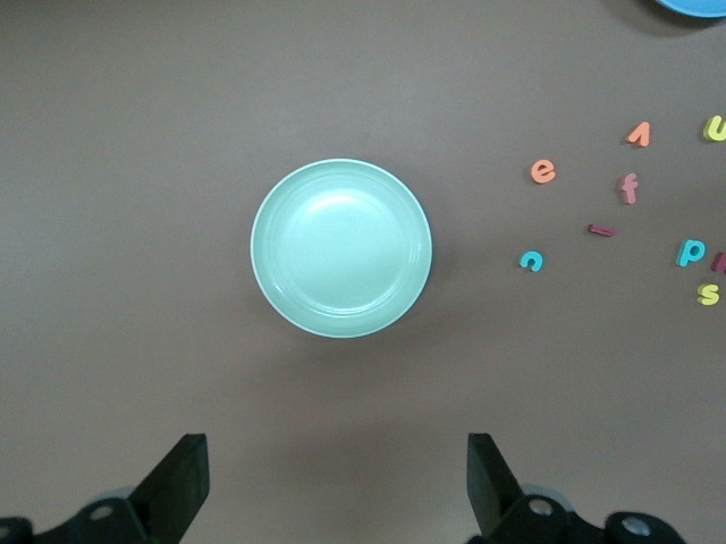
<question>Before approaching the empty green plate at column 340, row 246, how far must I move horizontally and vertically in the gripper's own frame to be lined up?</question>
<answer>left by 0.019m and up by 0.067m</answer>
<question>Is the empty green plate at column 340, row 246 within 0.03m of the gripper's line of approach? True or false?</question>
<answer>false</answer>
